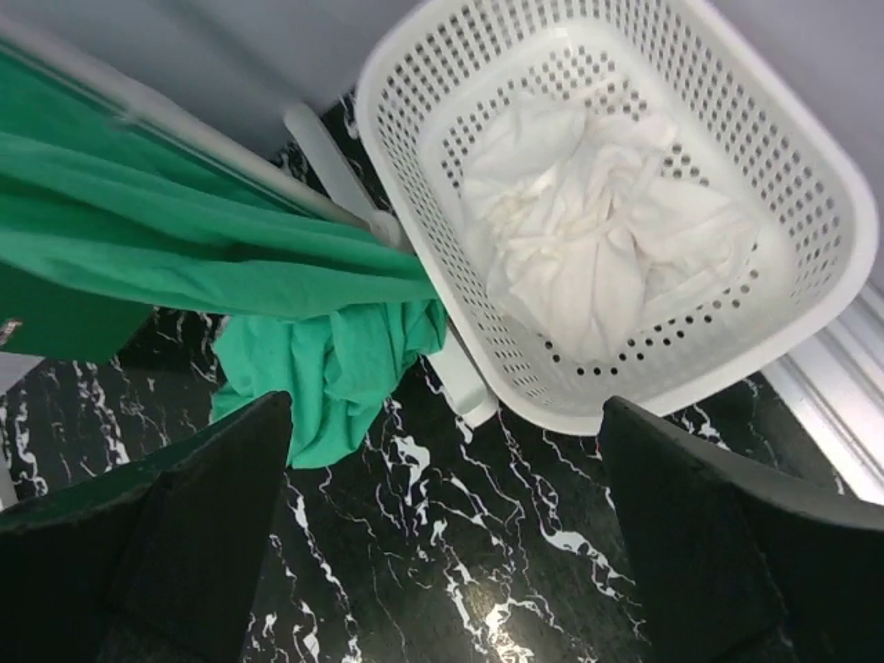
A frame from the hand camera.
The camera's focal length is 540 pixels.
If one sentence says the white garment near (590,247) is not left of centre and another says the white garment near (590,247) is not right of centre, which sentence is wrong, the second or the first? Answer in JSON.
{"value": "the second"}
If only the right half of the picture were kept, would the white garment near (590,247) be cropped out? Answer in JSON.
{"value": "no"}
